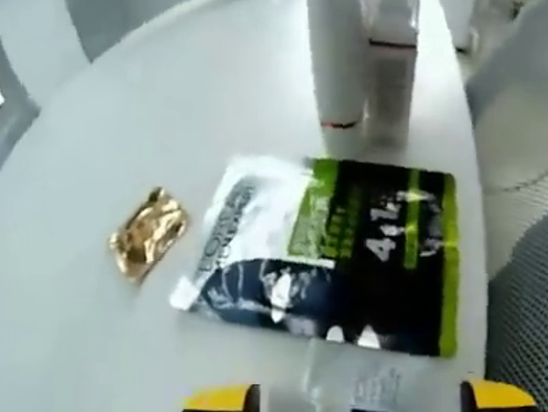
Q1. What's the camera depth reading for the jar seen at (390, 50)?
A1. 0.138 metres

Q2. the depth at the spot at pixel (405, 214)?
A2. 0.159 metres

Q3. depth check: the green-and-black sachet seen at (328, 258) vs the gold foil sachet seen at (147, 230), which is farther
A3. the gold foil sachet

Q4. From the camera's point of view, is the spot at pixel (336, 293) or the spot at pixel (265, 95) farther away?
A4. the spot at pixel (265, 95)

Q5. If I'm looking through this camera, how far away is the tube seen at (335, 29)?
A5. 0.125 metres

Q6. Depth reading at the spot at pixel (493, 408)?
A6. 0.054 metres

